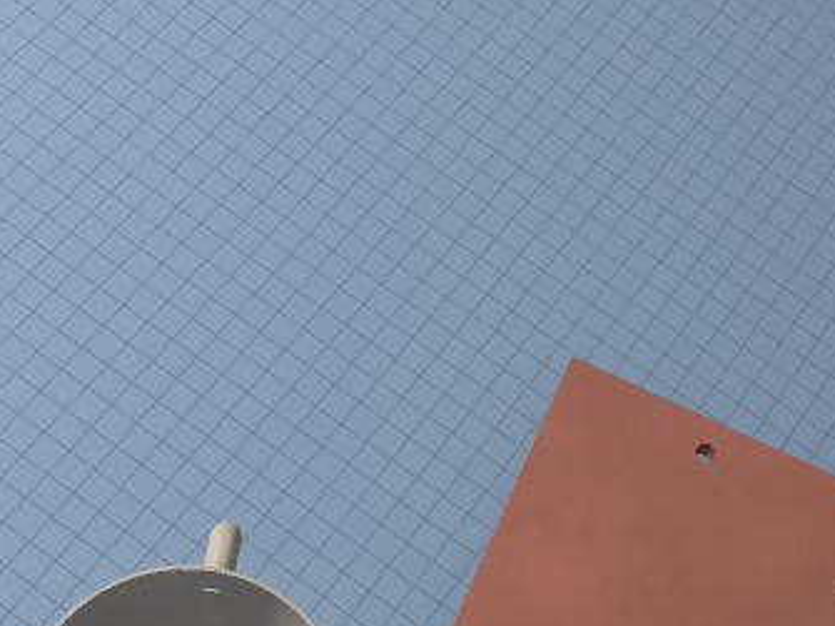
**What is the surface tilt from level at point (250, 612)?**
88°

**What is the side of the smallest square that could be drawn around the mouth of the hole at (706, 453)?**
8 millimetres

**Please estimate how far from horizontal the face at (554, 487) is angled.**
0°

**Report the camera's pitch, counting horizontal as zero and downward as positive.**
60°

